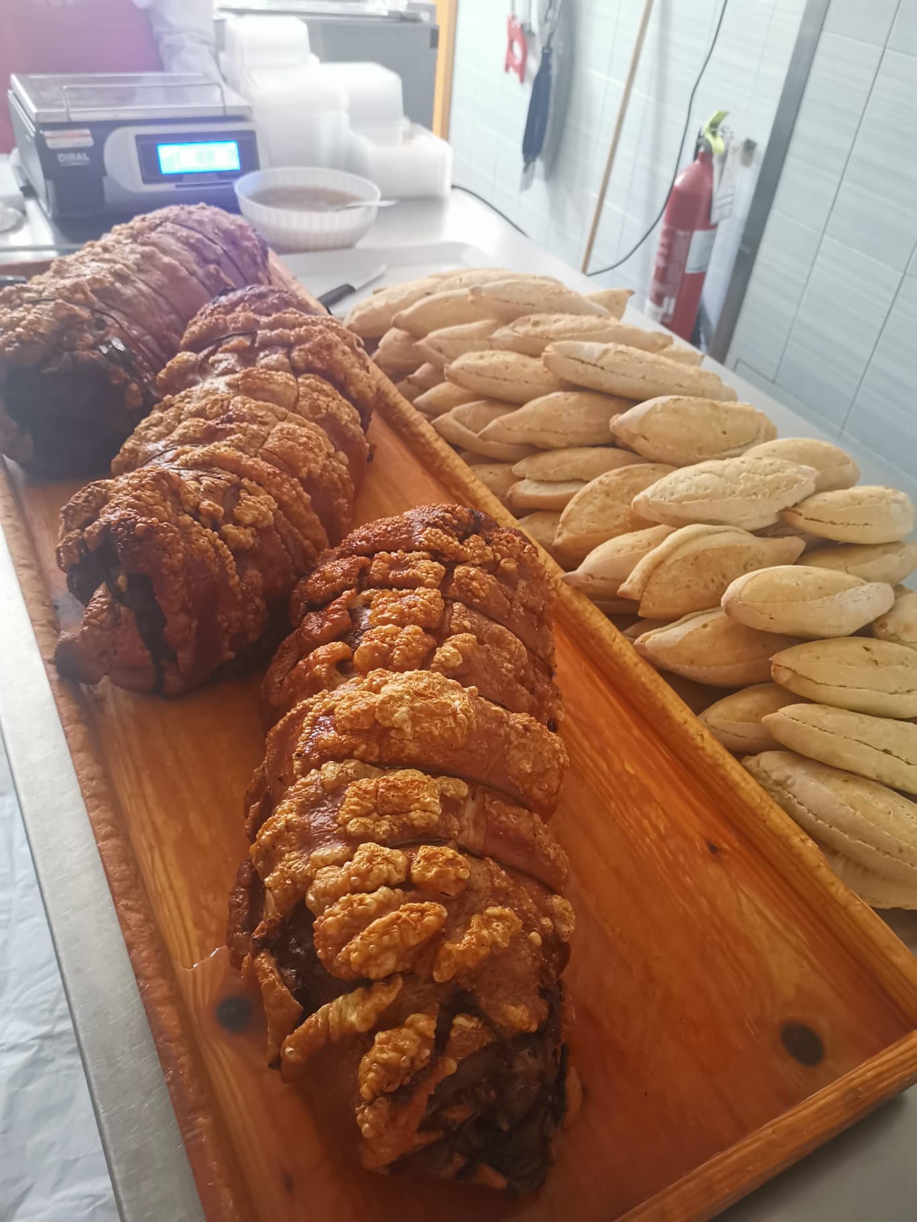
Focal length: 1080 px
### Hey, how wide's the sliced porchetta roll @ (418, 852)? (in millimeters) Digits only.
204

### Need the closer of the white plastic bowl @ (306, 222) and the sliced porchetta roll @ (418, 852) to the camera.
sliced porchetta roll

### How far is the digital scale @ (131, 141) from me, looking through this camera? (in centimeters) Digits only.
150.0

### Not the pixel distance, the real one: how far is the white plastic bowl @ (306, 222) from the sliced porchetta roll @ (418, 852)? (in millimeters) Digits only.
1055

